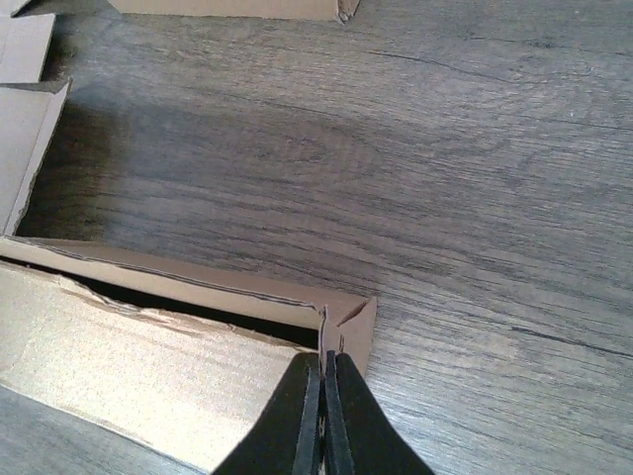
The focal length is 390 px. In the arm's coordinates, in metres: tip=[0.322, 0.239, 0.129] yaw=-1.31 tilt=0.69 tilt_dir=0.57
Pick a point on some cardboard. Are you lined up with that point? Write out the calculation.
Cardboard: pixel (25, 37)
Spot straight below the gripper: (320, 376)
Gap right in the picture ≈ -0.267 m
Gap up in the picture ≈ 0.231 m
Picture right, in the arm's axes = (cos(yaw), sin(yaw)) = (cos(-1.31), sin(-1.31)) = (0.258, -0.966)
Picture up, in the arm's axes = (-sin(yaw), cos(yaw)) = (0.966, 0.258)
Move = gap right × picture right + gap up × picture up = -0.267 × (0.258, -0.966) + 0.231 × (0.966, 0.258) = (0.154, 0.318) m
Target = tip + move = (0.322, 0.239) + (0.154, 0.318) = (0.476, 0.557) m
Distance to move = √(0.154² + 0.318²) = 0.353 m
Lined up (within 0.02 m)? 0.353 ≥ 0.02, so no
